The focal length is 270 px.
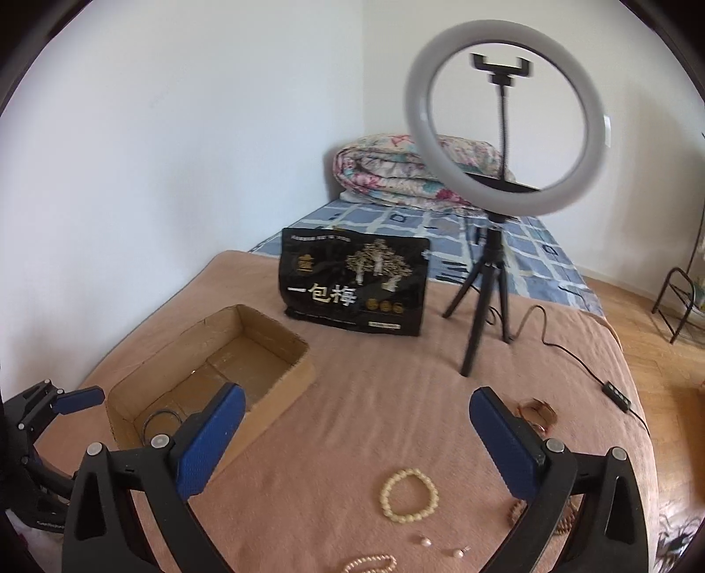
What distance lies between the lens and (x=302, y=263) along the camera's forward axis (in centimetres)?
42.0

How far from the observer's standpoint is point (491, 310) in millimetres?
466

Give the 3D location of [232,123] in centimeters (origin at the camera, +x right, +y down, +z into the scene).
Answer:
(-31.9, -47.6, 53.7)

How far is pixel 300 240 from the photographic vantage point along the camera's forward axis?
1.351 ft

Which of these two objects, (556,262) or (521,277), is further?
(556,262)

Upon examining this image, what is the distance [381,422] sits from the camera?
29.8 cm

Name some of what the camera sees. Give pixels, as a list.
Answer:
- pearl strand (370,563)
- ring light (505,132)
- cream bracelet (409,496)

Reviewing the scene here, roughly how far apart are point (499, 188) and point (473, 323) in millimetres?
182

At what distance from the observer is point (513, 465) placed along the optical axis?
0.210 feet

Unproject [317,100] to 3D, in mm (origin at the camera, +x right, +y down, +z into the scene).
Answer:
(-147, -820, 846)

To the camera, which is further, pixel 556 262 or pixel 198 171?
pixel 556 262

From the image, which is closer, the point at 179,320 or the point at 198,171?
the point at 179,320

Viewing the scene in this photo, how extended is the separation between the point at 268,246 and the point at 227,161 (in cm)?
27.5

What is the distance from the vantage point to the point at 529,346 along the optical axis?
39.0 centimetres

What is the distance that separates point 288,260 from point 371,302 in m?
0.148

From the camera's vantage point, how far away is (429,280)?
561mm

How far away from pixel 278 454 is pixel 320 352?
0.168 m

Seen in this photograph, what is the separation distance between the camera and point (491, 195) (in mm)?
272
